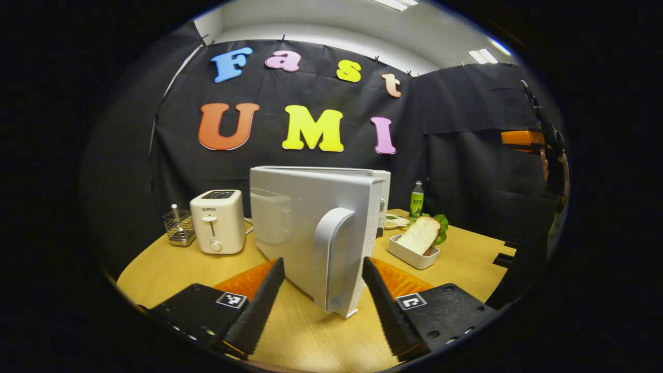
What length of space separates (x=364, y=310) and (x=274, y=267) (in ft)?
0.663

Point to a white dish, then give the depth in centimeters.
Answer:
(413, 259), 33.2 centimeters

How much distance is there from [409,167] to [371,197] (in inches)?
44.67

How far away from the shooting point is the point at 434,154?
108.5cm

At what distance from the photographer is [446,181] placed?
3.302 ft

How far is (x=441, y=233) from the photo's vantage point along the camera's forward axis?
331 millimetres

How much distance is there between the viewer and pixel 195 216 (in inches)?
11.39

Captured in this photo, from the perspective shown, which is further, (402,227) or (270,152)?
(270,152)

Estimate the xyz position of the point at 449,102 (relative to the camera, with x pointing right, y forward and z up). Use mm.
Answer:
(923, 857, 764)

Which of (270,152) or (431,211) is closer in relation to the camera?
(270,152)

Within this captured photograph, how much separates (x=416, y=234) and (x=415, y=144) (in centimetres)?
101.4

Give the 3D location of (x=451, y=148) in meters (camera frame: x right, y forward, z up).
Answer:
(0.885, 0.938, 0.334)

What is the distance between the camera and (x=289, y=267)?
251mm

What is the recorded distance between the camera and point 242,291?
0.250 feet

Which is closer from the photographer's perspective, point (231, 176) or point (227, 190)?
point (227, 190)

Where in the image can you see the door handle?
[334, 259]

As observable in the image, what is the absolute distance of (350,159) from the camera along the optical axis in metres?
0.939

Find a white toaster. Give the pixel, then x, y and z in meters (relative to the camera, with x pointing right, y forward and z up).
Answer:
(217, 220), at (-0.263, 0.316, -0.083)

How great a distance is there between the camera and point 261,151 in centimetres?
75.8

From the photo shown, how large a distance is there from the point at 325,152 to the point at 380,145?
0.371 metres

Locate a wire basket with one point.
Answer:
[178, 228]
